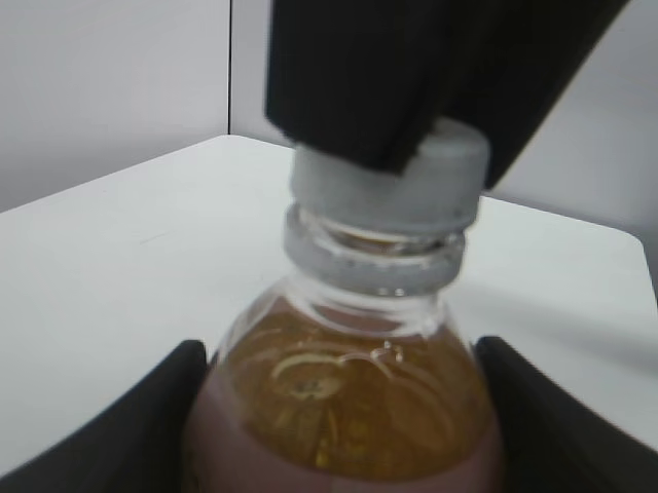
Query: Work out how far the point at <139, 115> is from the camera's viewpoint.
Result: 596 mm
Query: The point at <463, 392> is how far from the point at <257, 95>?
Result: 607 mm
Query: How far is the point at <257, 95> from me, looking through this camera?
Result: 655 mm
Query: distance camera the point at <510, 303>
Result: 393 mm
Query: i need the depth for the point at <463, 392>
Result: 96 mm
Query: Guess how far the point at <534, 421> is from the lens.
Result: 88 mm
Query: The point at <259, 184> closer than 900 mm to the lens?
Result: yep
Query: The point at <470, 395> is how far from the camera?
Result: 97 mm
